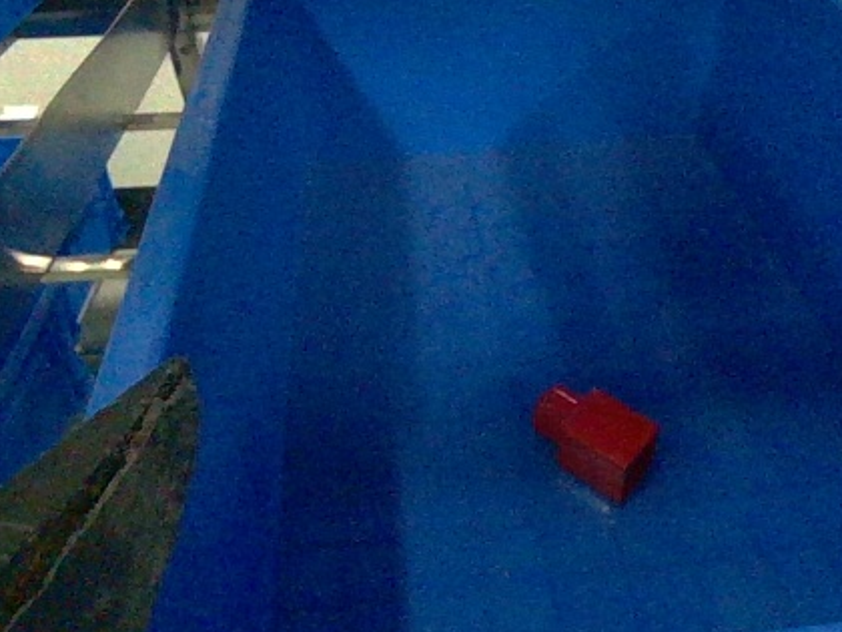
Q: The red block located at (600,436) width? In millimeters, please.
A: I'd say 60 mm.
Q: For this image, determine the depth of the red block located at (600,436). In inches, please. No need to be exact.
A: Looks like 15 in.
